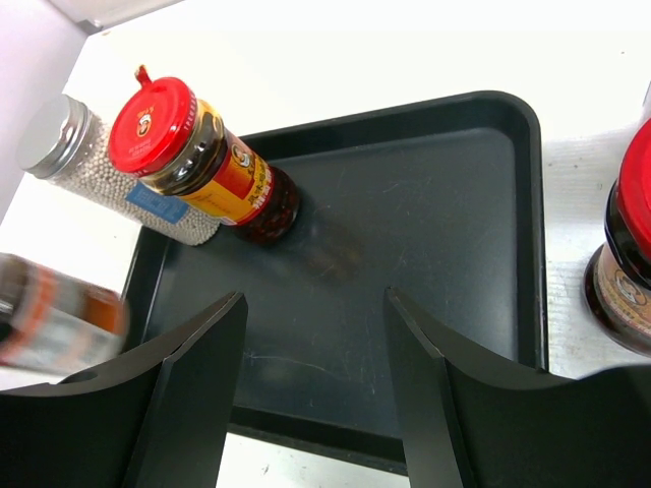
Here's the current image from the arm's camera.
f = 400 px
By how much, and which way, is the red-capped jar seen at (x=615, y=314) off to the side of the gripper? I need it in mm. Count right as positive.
134
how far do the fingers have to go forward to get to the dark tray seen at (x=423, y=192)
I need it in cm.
13.4
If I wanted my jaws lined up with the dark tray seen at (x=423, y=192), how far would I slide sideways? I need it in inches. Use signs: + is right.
3.0
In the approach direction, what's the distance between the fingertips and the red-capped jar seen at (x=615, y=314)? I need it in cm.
0.9
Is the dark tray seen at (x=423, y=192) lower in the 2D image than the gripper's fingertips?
no
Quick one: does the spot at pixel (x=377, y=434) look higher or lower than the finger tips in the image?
lower
